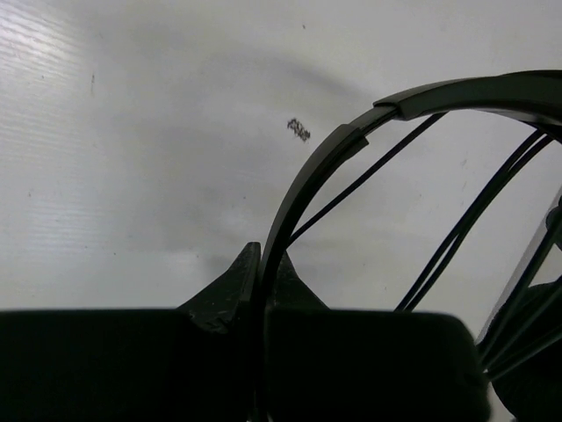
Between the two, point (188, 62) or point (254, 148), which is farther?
point (254, 148)

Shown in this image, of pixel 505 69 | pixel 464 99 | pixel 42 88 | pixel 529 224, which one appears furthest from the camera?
pixel 529 224

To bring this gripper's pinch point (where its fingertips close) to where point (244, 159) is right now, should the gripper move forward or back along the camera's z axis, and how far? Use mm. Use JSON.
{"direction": "forward", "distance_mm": 168}

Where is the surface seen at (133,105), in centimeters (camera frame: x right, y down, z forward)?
(-11.1, -8.2, 25.9)

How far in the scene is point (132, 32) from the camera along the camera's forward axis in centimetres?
24.0

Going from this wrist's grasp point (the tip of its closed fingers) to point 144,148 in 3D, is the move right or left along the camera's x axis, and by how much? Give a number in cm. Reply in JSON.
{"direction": "left", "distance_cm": 10.3}

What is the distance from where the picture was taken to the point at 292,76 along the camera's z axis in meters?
0.306

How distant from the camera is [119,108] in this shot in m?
0.256

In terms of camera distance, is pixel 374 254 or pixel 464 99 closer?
pixel 464 99

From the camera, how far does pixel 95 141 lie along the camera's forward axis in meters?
0.257

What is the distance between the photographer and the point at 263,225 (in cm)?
35.6

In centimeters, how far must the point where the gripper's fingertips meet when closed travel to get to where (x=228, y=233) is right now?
19.7

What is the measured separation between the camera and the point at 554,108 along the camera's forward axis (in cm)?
8.4

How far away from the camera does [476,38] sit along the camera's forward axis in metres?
0.381

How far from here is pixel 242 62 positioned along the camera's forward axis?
28.2 cm

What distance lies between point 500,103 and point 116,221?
283 millimetres

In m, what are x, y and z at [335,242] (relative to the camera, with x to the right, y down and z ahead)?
(0.065, 0.033, 0.411)

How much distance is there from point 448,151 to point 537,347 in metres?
0.332

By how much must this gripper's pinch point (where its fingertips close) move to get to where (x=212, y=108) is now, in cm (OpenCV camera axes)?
(-5.0, -10.4, 13.6)

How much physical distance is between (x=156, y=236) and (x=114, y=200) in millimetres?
49

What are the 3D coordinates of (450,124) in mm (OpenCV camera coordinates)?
(206, -109, 417)

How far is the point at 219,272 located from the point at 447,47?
1.119 feet

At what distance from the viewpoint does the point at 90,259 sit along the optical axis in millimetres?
291

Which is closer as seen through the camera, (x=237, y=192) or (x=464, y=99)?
(x=464, y=99)

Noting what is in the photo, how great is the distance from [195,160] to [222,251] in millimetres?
99

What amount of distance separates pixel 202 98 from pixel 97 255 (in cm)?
15.9

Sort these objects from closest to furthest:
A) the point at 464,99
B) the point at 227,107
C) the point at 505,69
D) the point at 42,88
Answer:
1. the point at 464,99
2. the point at 42,88
3. the point at 227,107
4. the point at 505,69
